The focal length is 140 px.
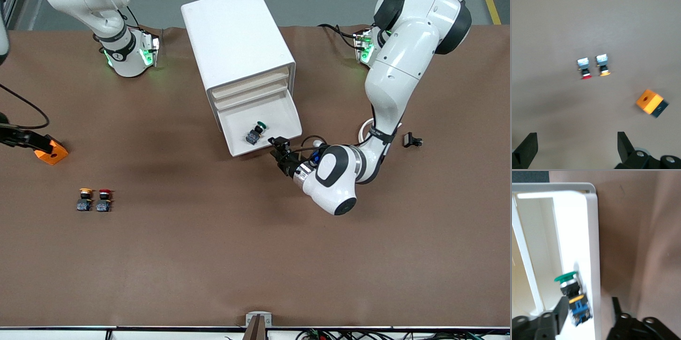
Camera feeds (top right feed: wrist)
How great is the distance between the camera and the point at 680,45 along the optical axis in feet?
1.783

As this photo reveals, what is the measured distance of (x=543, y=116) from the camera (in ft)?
1.785

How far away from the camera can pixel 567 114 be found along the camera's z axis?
55.5cm

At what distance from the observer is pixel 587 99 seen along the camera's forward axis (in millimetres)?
550

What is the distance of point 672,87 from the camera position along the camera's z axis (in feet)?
1.905

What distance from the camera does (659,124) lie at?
616 millimetres

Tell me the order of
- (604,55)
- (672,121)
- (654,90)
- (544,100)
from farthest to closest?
(672,121) → (654,90) → (544,100) → (604,55)

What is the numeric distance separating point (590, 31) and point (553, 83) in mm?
238

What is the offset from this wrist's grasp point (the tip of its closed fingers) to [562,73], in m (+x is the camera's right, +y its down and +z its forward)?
(-0.107, -0.103, 0.352)

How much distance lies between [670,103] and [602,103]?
0.291m

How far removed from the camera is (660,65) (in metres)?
0.553

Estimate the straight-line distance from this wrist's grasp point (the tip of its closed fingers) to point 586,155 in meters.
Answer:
0.521

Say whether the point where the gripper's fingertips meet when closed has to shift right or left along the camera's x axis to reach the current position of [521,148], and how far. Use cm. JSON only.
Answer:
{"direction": "left", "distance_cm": 4.1}

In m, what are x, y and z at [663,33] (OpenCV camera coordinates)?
(0.248, -0.193, 0.525)

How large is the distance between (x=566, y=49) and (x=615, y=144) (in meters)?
0.457

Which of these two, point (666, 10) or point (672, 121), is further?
point (672, 121)

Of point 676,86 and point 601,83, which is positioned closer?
point 601,83

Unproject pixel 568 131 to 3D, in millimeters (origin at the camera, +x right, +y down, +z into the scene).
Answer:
(-121, 199, 572)

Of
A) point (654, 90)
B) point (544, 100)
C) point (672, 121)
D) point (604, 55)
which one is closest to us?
point (604, 55)

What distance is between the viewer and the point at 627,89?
0.561 metres

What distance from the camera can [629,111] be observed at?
58.4cm

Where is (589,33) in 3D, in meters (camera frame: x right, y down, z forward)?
(-0.025, -0.184, 0.493)

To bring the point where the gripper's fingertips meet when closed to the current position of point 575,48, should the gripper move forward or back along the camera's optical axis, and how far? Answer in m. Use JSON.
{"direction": "forward", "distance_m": 0.337}

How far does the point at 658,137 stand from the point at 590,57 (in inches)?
18.62

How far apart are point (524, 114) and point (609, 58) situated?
1.346 feet

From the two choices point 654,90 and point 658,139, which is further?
point 658,139

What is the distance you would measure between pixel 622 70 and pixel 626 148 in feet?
1.453
